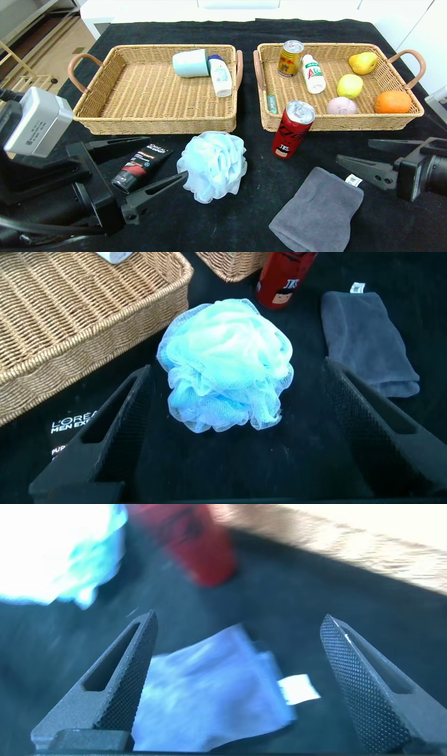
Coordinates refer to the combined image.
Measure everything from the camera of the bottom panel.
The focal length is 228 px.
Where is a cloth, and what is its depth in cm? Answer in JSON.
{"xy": [209, 690], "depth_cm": 22.6}
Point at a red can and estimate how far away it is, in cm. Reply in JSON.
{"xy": [191, 546], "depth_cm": 18.0}
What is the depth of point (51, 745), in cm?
6.2
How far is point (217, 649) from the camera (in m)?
0.23
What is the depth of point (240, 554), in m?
0.26
